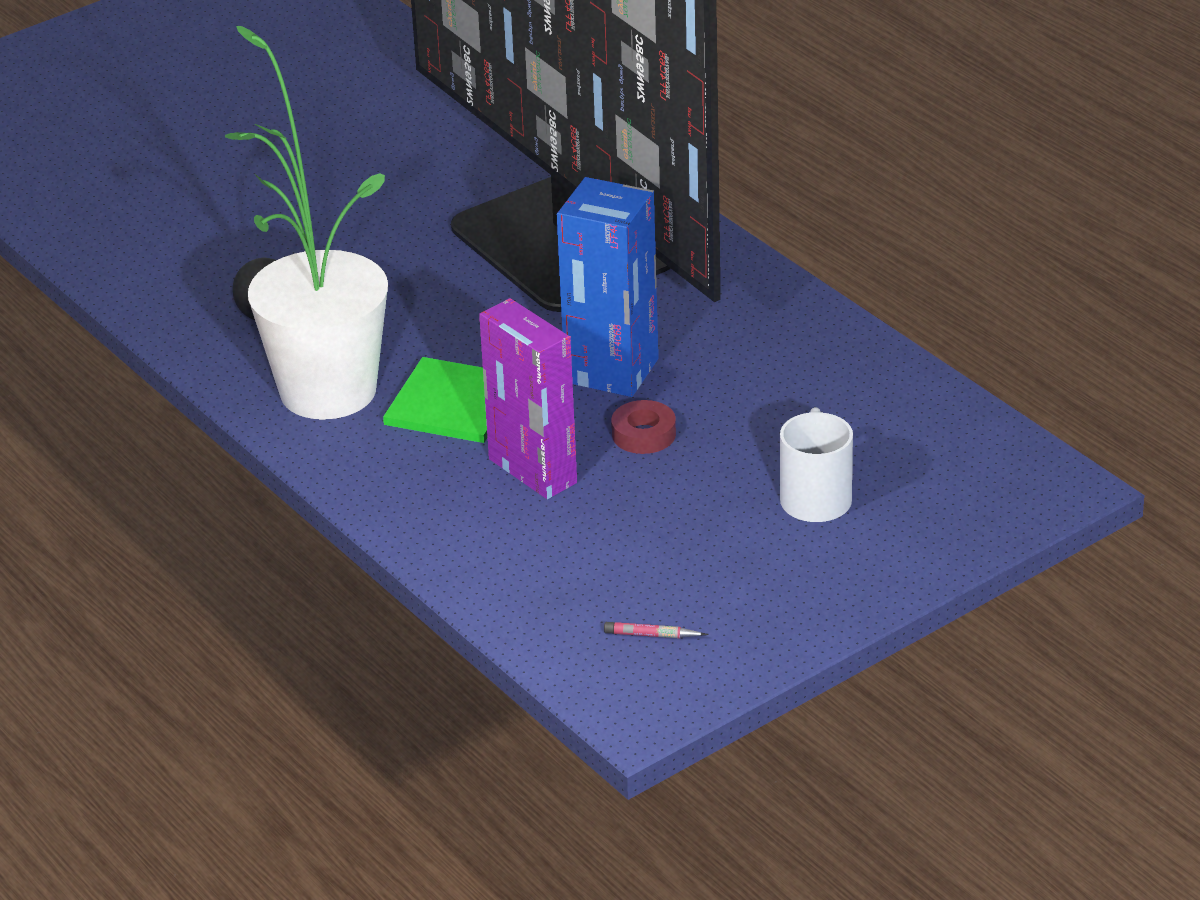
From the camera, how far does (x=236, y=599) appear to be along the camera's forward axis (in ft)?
14.131

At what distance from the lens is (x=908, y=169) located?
506.8 centimetres

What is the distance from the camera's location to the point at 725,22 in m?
5.437

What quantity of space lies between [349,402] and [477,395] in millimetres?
129

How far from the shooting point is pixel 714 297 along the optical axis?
11.051ft

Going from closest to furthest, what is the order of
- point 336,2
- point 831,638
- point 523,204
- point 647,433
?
point 831,638 → point 647,433 → point 523,204 → point 336,2

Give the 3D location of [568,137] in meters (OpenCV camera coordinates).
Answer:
(-0.033, -0.325, 3.505)

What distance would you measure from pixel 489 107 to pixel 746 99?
1.657 metres

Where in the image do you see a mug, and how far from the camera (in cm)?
[816, 466], 317.8 cm

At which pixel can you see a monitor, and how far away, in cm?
[586,120], 345.8 cm

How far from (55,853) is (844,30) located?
2.123m

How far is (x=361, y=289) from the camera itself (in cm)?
333.7

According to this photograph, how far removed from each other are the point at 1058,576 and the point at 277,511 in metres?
1.027

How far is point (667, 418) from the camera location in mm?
3327

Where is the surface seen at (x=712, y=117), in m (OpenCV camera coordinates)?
(0.108, -0.320, 3.242)

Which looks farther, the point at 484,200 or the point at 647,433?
the point at 484,200

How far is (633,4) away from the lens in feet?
10.785

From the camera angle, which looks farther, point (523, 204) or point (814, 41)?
point (814, 41)

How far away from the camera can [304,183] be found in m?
3.264
